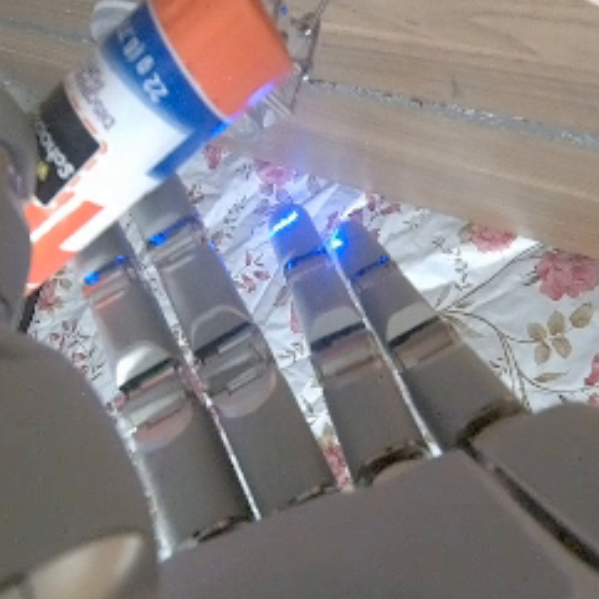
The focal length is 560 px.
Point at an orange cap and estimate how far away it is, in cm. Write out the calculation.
Position in the image: (217, 23)
Opposite edges: (178, 53), (260, 2)
Apparent size = sqrt((260 - 178)^2 + (53 - 2)^2) = 97 px
Actual size: about 1.7 cm
Depth = focal length * actual size / apparent size = 560 * 1.7 / 97 = 9.8 cm
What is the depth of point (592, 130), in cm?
31.1
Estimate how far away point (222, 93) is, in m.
0.11
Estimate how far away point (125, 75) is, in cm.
10.4
